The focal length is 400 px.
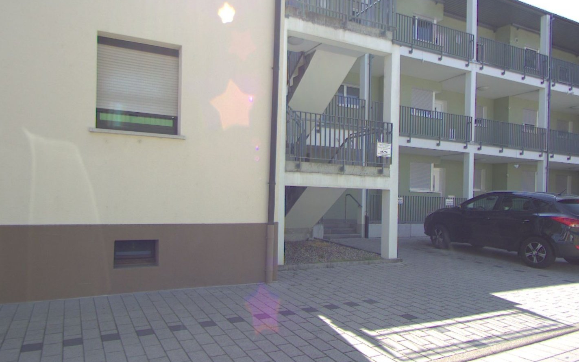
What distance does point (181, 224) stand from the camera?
19.8 feet

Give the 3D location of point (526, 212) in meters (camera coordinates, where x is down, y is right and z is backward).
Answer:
(0.69, 5.40, -9.53)

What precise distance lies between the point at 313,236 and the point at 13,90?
7.96 metres

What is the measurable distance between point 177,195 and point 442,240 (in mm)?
8288

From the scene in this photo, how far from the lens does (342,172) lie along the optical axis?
864 centimetres

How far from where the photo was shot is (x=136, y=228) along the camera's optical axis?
18.6 ft

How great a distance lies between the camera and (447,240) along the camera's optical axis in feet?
41.2

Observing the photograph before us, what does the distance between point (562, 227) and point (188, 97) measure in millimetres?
8195

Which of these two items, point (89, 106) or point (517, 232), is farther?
point (517, 232)

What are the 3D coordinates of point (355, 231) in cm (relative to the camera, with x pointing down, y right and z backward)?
(161, 216, -1328)

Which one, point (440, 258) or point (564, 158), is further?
point (564, 158)

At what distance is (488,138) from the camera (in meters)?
20.3

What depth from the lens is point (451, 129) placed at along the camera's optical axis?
62.6 ft

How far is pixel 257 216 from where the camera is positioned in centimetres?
671

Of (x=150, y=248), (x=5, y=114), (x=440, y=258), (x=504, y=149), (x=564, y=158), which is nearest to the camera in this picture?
(x=5, y=114)

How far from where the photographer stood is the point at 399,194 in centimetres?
1441

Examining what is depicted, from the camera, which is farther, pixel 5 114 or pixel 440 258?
pixel 440 258

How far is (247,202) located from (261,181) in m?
0.43

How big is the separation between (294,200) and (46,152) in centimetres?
647

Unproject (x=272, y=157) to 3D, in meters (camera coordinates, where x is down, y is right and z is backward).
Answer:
(-0.39, -0.29, -6.85)

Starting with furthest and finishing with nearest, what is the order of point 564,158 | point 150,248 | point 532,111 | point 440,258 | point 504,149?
1. point 532,111
2. point 564,158
3. point 504,149
4. point 440,258
5. point 150,248

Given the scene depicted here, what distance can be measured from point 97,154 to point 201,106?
1.68 metres

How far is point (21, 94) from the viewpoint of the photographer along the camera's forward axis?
5014 millimetres
